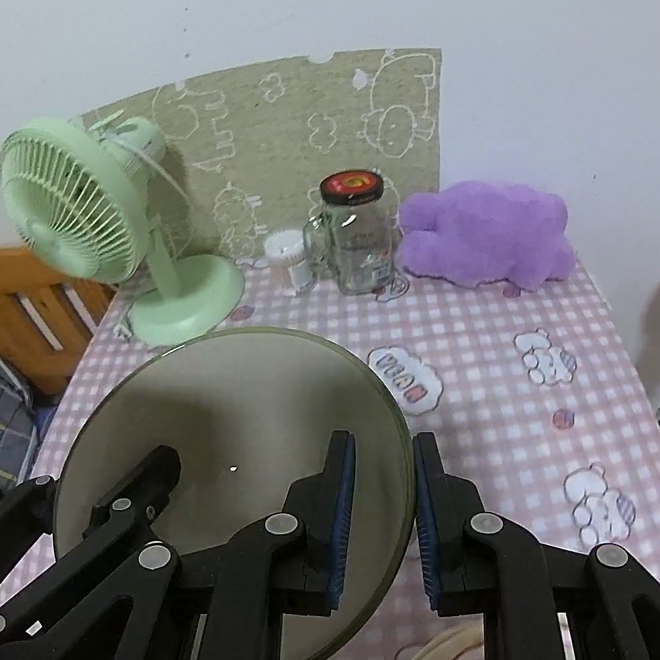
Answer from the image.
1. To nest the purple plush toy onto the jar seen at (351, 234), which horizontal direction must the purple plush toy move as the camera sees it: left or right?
Left
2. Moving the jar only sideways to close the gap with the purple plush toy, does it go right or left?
Right
